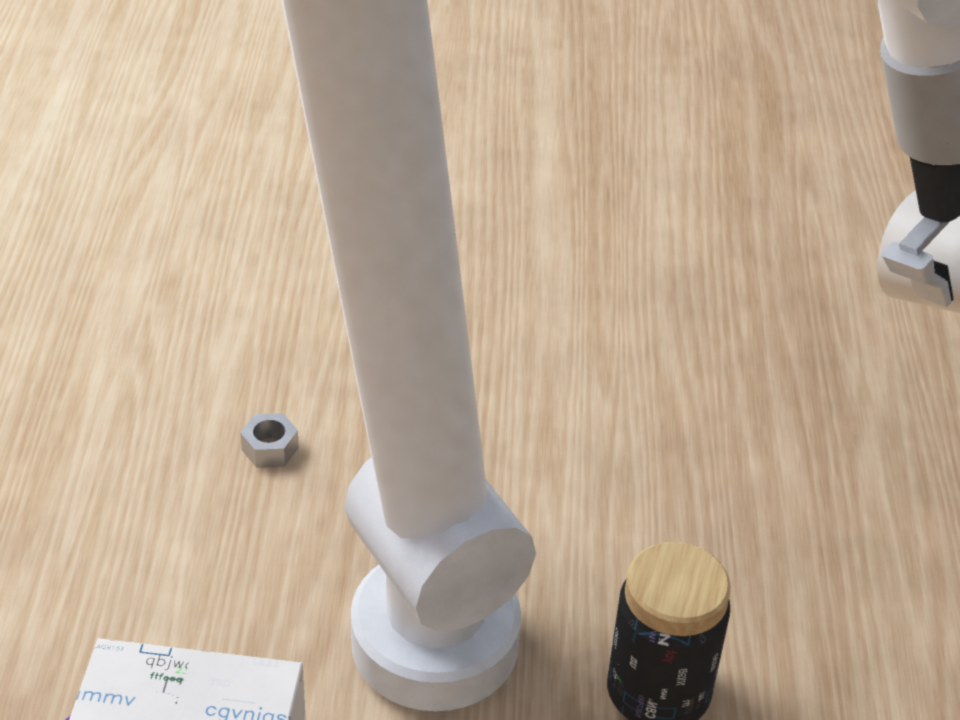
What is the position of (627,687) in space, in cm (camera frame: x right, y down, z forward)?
(8.2, 18.2, 96.5)

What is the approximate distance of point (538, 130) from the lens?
4.595 feet

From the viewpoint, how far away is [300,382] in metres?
1.18

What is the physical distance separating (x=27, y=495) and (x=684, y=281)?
49.1cm

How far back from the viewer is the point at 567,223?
131.5cm

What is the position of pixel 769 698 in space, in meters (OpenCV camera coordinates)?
(0.167, 0.196, 1.002)

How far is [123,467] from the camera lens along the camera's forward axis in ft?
3.66

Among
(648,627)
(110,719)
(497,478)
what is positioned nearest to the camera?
(110,719)

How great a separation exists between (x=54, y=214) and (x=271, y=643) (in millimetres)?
440

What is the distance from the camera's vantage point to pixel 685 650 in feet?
3.04

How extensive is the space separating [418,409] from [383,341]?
49 mm

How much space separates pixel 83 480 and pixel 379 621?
0.784 feet

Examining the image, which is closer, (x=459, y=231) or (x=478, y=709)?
(x=478, y=709)

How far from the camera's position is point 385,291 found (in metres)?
0.77

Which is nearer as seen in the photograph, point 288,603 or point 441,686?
point 441,686

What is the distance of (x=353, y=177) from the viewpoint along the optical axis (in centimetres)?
72.6

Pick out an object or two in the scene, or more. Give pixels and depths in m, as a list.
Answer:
- nut (269, 430): 1.134 m

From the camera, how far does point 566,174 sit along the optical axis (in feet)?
4.46
